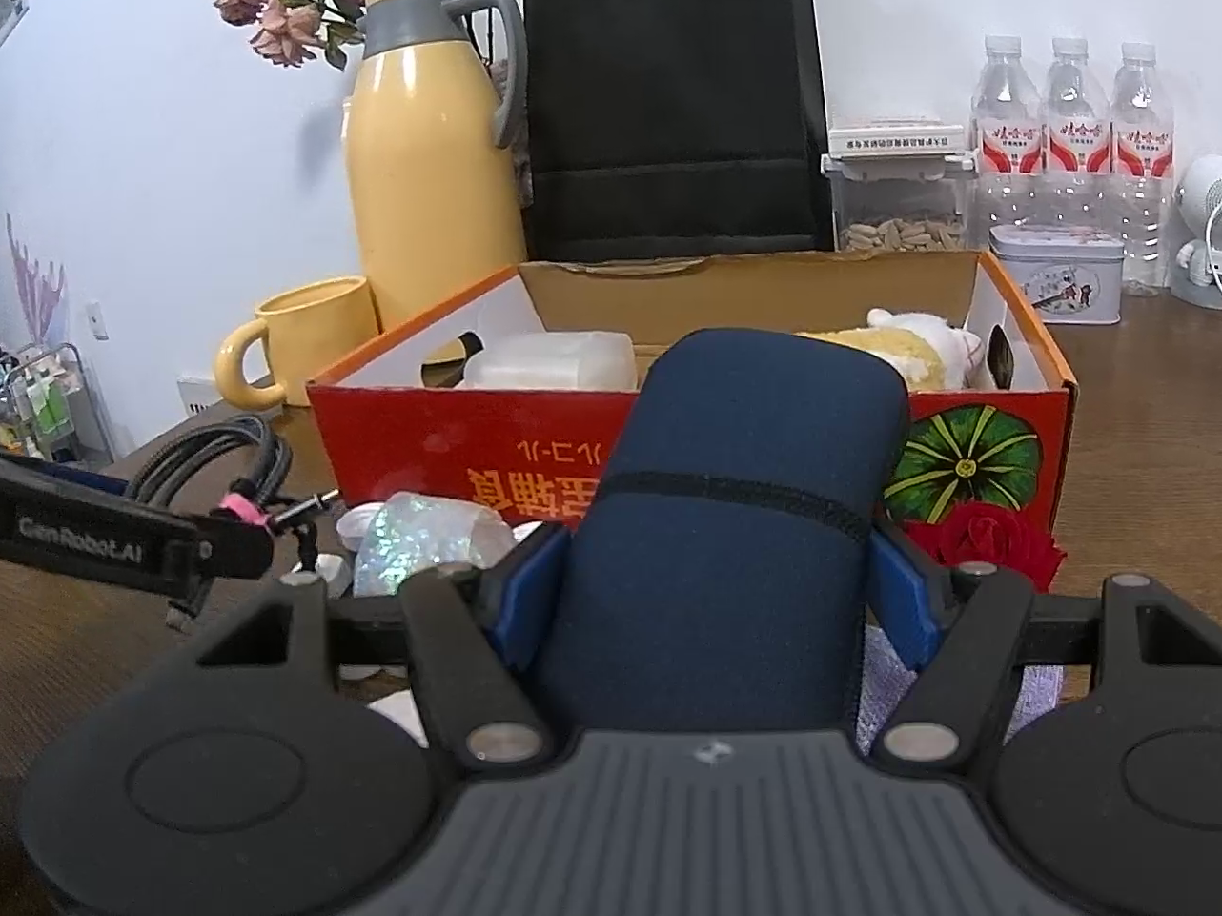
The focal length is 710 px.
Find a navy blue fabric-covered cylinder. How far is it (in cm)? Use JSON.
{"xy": [712, 588], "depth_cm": 10.7}
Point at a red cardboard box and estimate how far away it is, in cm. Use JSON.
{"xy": [526, 455], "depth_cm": 27.4}
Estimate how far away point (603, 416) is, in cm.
25.8
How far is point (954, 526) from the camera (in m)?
0.221
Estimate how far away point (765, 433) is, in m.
0.124
